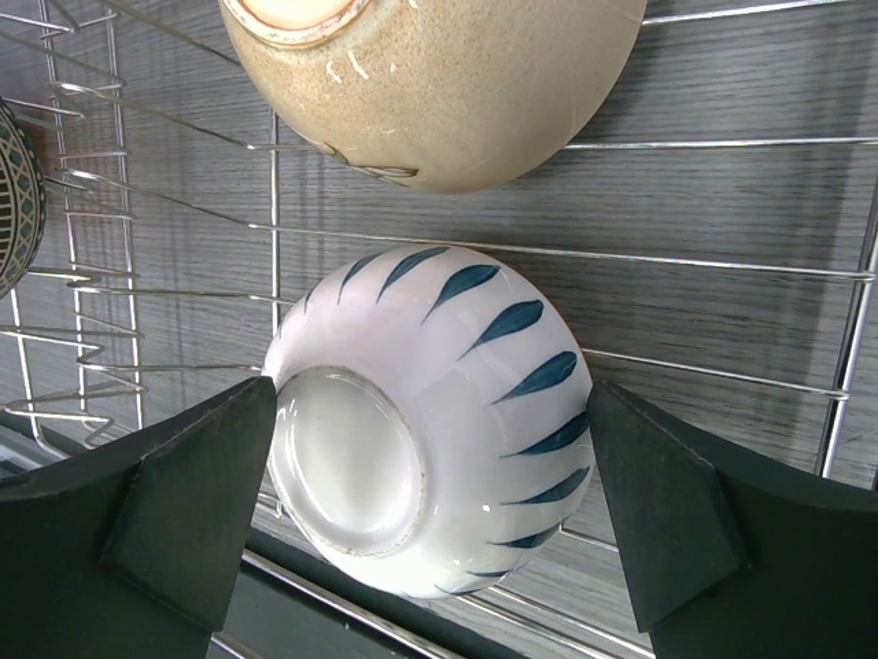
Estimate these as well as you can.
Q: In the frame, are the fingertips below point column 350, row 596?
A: No.
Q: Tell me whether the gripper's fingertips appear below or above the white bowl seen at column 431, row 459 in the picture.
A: The gripper's fingertips appear above the white bowl seen at column 431, row 459 in the picture.
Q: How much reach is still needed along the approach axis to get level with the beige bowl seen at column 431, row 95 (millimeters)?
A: The beige bowl seen at column 431, row 95 is 32 mm ahead.
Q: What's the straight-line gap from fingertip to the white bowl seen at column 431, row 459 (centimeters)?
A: About 2.5 cm straight-line.
